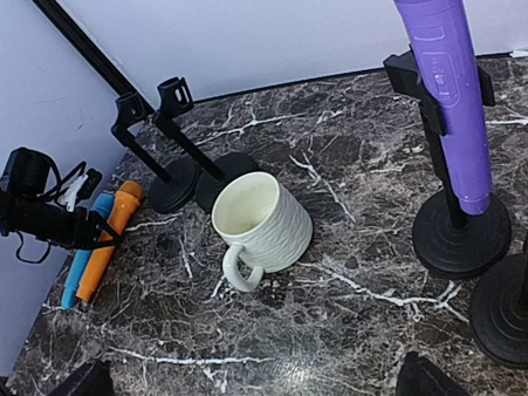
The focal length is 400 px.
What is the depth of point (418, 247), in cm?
39.0
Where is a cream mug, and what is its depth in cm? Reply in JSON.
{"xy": [274, 240], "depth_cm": 44.4}
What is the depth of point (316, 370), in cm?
37.8
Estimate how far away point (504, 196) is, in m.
0.382
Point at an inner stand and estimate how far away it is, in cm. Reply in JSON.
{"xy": [457, 244], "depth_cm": 36.4}
